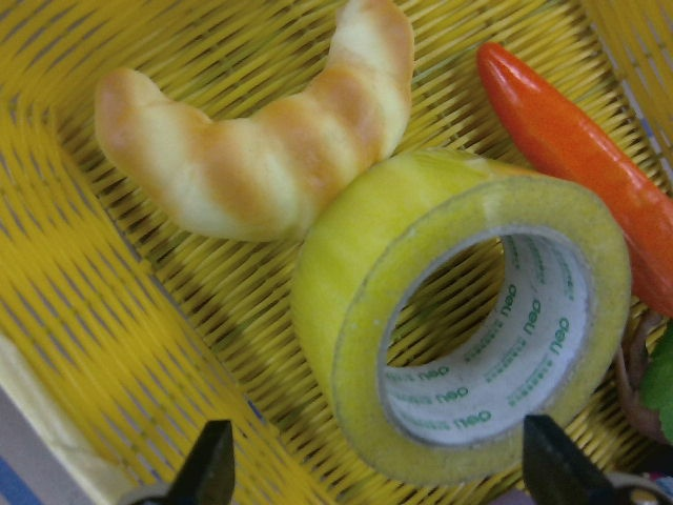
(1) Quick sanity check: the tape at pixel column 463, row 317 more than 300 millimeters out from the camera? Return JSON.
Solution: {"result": false}
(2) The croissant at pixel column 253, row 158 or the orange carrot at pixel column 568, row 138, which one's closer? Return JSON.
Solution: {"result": "croissant"}
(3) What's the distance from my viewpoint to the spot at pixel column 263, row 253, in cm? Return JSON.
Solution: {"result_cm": 20.3}
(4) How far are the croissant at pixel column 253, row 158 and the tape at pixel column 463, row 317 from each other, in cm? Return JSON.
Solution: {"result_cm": 12.0}
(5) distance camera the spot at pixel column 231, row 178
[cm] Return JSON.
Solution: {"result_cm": 16.1}
